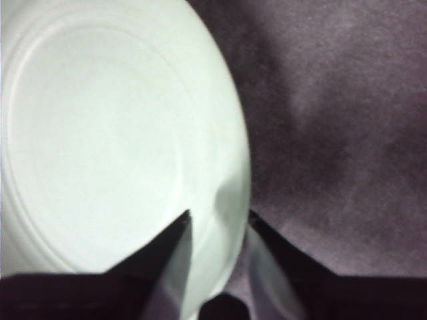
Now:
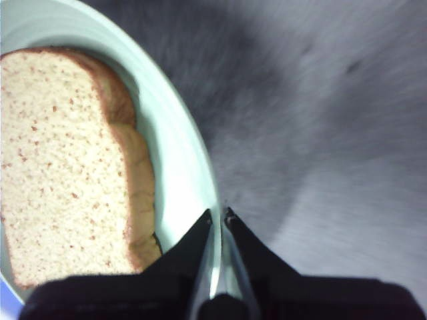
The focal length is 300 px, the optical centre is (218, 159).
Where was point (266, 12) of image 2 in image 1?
[387, 11]
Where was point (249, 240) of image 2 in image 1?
on the gripper
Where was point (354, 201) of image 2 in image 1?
out of view
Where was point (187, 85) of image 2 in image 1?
[252, 97]
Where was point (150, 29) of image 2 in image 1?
[213, 15]
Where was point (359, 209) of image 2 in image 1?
out of view
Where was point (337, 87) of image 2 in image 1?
out of view
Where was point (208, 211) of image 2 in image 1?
on the gripper
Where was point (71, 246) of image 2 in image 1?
hidden
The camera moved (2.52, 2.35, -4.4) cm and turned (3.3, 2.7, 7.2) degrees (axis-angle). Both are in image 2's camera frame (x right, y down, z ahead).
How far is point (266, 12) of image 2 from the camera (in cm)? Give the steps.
Match in image 1: (387, 11)
Lens distortion: small
Without the rotation = (387, 11) rotated by (-3.3, -2.7, -7.2) degrees = (347, 17)
Shift in x = 347 − 266 = 81 px
Pixels from centre = 347 − 218 = 129 px
Depth = (focal length × move right − pixels from centre × move ahead) ÷ shift = (300 × 2.52 − 129 × (-4.4)) ÷ 81 = (756 − (-567.6)) ÷ 81 = 1323.6 ÷ 81 = 16.3 cm
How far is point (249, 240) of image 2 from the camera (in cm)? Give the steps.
Match in image 1: it moves with the camera, so can't triangulate
Estimated depth ≈ 10.0 cm
